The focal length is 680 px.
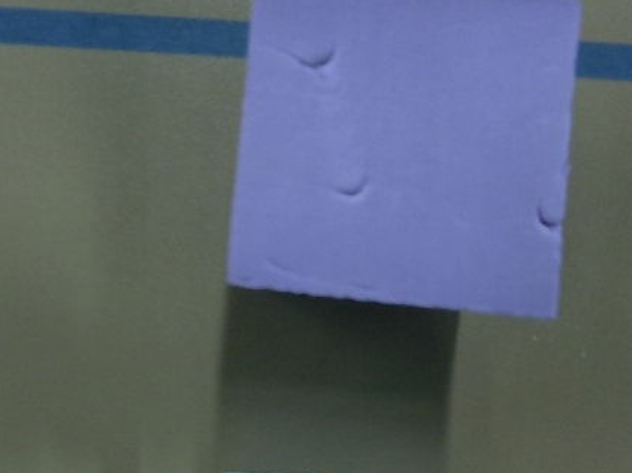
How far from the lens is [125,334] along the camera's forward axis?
0.181 meters

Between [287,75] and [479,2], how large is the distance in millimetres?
38

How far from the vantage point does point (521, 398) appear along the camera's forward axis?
0.620 feet

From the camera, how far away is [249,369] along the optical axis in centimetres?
18.3

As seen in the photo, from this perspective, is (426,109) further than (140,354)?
No

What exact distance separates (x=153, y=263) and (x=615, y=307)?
0.127 meters

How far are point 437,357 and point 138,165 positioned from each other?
9.7cm

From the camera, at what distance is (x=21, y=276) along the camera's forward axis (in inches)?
7.05

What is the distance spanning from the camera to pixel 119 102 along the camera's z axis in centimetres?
18.3

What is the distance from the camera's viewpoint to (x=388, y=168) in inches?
4.99

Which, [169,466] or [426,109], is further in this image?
[169,466]

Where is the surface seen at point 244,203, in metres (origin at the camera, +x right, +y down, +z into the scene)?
(-0.013, -0.006, 0.125)

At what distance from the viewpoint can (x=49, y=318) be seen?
17.9cm

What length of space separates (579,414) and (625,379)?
1.6 centimetres

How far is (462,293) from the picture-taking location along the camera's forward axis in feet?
0.417

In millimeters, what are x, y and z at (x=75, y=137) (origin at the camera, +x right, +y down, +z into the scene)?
(-66, -27, 181)

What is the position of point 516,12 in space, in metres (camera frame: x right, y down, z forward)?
(0.037, -0.042, 0.129)

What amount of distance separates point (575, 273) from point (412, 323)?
0.047 meters

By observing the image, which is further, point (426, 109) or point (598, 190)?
point (598, 190)

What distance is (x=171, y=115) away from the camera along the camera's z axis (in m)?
0.184
